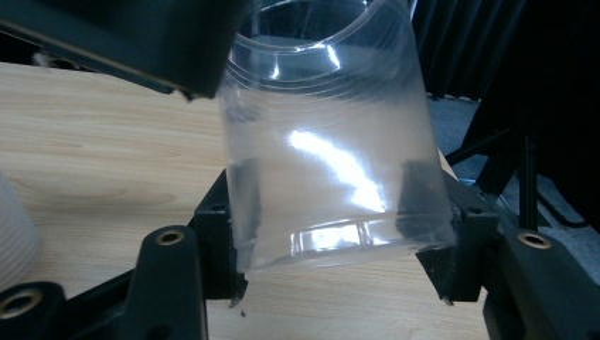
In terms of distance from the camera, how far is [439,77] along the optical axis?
2104mm

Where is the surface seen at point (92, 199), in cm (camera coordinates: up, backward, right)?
(-2.4, -25.0, -16.9)

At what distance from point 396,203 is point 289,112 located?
3.3 centimetres

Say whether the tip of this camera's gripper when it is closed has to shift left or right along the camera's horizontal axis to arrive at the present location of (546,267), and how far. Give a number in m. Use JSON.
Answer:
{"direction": "right", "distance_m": 0.039}

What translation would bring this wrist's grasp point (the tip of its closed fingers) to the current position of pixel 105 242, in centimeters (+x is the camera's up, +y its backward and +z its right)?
(-4.6, -10.4, -14.6)

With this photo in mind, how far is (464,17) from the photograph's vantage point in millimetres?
1880

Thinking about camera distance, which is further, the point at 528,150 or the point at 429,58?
the point at 429,58

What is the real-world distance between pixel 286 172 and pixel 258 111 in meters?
0.017

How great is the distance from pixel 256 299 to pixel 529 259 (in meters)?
0.164

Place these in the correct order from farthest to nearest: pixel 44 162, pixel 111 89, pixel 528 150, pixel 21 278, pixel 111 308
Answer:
pixel 528 150
pixel 111 89
pixel 44 162
pixel 21 278
pixel 111 308

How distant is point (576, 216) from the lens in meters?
1.194

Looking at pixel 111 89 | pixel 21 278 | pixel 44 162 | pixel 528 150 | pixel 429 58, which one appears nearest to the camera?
pixel 21 278

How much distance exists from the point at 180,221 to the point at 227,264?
0.613 ft

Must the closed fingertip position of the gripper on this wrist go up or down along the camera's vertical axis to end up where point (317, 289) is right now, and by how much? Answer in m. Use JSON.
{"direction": "down", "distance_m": 0.073}

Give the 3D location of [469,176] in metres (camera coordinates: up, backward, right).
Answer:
(-0.031, -1.376, 0.762)

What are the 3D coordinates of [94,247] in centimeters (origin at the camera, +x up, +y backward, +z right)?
(-5.4, -21.3, -14.3)

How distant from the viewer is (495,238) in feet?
0.235

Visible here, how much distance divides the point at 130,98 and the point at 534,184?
1.304 metres

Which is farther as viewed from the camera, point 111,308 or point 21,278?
point 21,278

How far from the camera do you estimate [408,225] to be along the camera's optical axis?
0.067 metres

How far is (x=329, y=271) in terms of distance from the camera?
8.52 inches

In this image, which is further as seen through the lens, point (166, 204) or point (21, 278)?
point (166, 204)

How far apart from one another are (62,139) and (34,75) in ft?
0.662

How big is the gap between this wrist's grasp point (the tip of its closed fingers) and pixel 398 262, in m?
0.148

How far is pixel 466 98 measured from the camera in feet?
7.168

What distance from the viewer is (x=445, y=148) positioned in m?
1.593

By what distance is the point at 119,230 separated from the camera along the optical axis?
0.227 m
